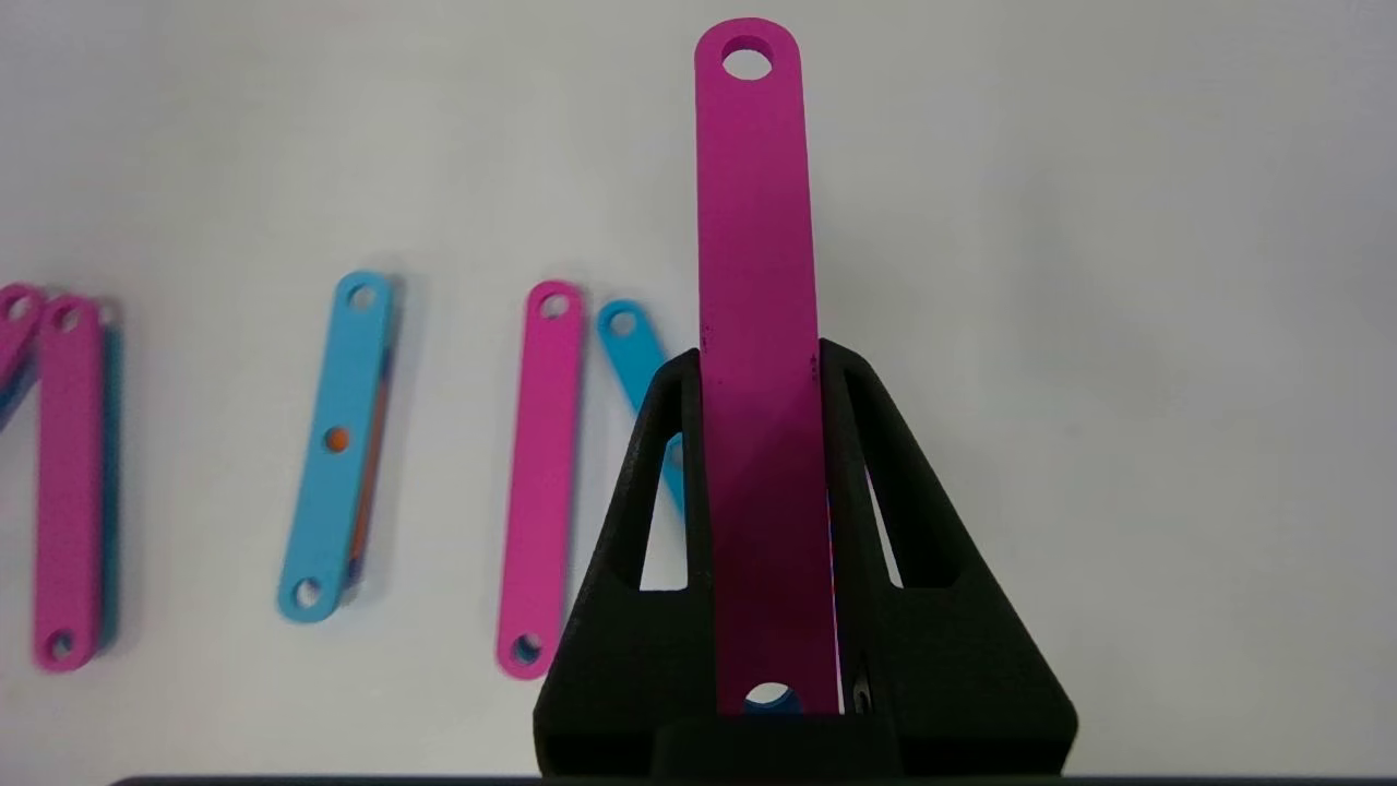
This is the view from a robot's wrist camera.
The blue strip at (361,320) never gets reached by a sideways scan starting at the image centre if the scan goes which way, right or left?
right

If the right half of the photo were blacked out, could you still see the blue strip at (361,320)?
yes

